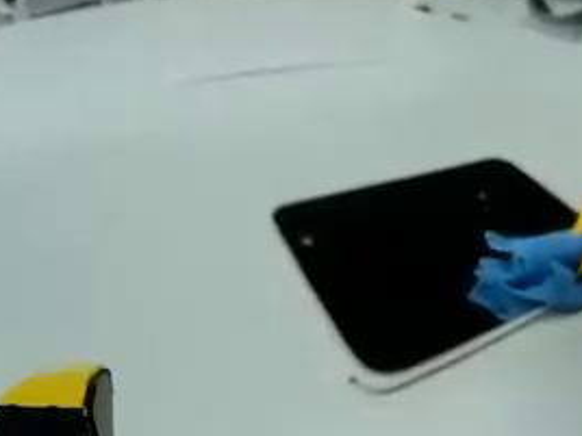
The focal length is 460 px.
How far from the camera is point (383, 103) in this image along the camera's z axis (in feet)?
1.649

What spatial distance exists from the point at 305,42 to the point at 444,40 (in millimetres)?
249

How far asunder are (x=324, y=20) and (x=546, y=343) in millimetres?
733

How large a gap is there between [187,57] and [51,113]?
0.225 meters

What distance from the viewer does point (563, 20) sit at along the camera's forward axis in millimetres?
813

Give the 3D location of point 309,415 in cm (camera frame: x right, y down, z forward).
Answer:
(0.6, 9.8, 21.5)

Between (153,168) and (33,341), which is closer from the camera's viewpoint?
(33,341)

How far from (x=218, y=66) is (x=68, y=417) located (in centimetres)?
57.0

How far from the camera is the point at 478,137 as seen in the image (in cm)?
44.1

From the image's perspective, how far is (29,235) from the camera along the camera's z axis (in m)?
0.319

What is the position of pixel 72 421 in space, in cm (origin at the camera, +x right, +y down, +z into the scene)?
(-4.7, 4.4, 8.4)

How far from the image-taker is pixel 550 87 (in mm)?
570

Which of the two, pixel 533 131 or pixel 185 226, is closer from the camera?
pixel 185 226

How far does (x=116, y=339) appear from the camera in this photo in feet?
0.819

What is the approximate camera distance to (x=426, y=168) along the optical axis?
0.394 m

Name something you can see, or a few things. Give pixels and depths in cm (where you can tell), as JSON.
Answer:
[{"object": "dark rectangular mirror", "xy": [400, 248]}, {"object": "blue cleaning cloth", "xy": [541, 276], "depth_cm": 25.0}, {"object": "large white table", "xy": [107, 183], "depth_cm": 37.5}]

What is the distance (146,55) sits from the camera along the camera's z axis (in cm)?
65.0

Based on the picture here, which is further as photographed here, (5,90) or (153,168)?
(5,90)
